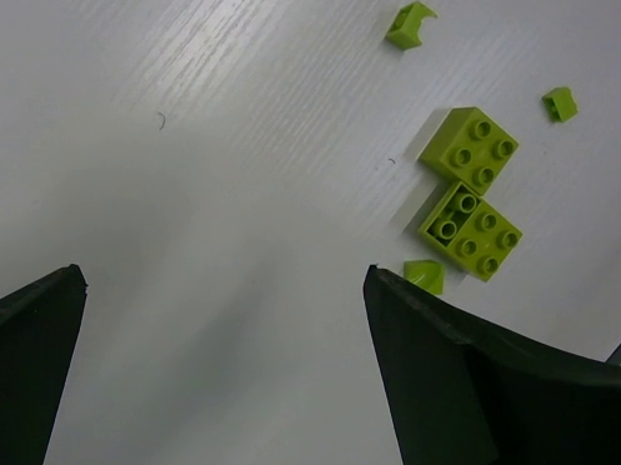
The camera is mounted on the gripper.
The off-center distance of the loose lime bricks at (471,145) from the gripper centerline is 11.7cm to the right.
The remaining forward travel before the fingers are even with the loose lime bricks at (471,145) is 9.6cm.
